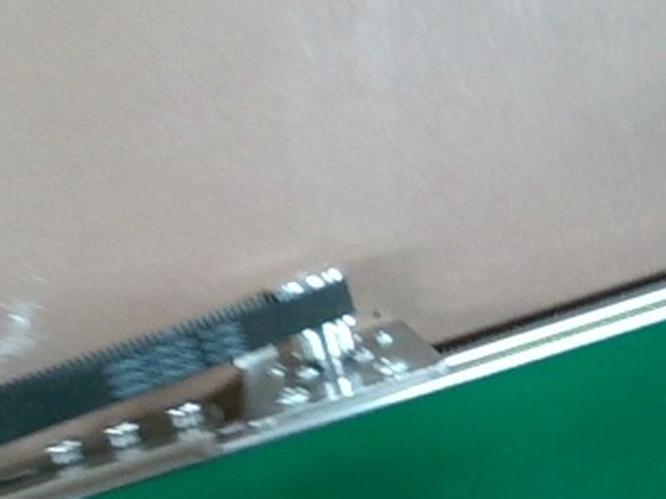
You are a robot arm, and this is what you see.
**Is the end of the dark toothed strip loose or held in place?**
Held in place

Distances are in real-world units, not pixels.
**How far is the point at column 217, row 405 away from the point at column 377, row 73?**
10.9 cm.

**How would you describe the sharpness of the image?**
Blurry and lacking fine detail

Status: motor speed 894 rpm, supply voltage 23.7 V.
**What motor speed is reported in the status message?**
The reported motor speed is 894 rpm.

**Tell me the distance from the camera to the belt at column 116, row 377.**
19.2 cm.

**What's the camera's distance to the point at column 377, row 73?**
24.8 cm.

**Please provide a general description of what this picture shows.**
The picture shows a dark toothed strip resembling a belt, held at one end by a shiny metal fitting along a metal rail, with a plain pinkish-beige surface above and a green surface below.

